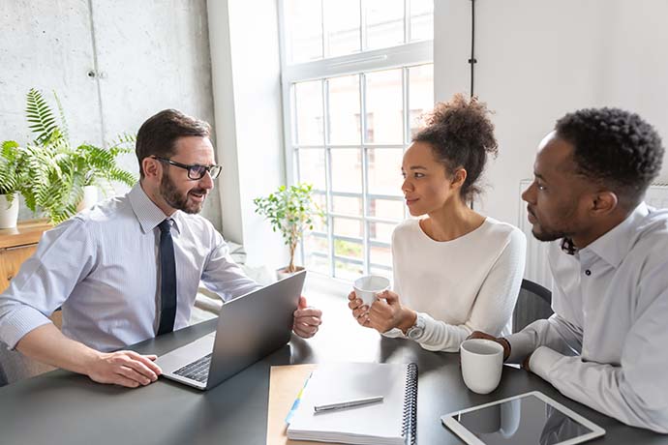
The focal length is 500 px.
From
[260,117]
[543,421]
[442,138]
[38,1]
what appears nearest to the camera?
[543,421]

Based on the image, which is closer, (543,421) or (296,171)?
(543,421)

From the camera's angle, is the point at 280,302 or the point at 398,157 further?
the point at 398,157

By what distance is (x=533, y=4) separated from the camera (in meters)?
2.04

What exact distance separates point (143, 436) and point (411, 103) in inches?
89.9

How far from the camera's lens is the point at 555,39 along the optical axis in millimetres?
2004

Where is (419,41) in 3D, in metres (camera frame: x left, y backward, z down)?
(-0.45, -2.63, -0.96)

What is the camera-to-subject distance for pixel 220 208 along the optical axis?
3.51 meters

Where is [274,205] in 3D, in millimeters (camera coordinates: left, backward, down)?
(417, -3490, -119)

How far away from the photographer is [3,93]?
8.30ft

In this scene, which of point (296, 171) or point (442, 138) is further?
point (296, 171)

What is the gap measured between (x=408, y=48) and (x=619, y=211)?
6.22ft

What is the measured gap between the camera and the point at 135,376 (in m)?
1.08

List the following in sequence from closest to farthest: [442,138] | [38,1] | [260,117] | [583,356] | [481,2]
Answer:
1. [583,356]
2. [442,138]
3. [481,2]
4. [38,1]
5. [260,117]

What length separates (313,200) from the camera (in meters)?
3.35

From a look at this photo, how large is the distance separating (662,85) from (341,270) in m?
2.15

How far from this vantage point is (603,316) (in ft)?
3.38

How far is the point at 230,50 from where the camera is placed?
3.17 metres

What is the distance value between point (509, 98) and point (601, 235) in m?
1.26

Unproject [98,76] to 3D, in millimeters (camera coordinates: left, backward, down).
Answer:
(1356, -2865, -838)

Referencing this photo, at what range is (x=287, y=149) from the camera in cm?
352

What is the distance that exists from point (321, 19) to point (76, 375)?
2.66 metres

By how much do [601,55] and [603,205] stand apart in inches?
45.8
